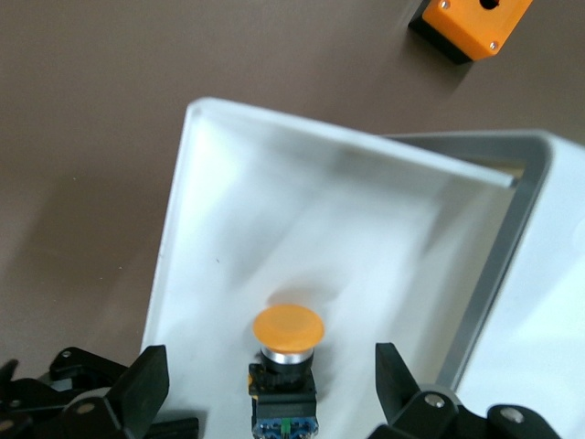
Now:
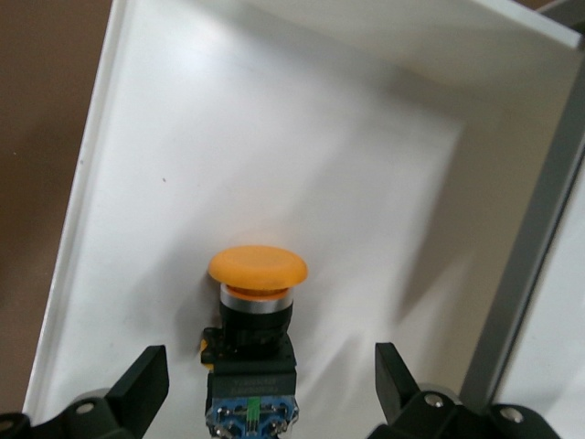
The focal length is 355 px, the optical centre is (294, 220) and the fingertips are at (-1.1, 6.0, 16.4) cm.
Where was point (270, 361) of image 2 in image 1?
[297, 394]
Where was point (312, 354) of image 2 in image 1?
[329, 380]
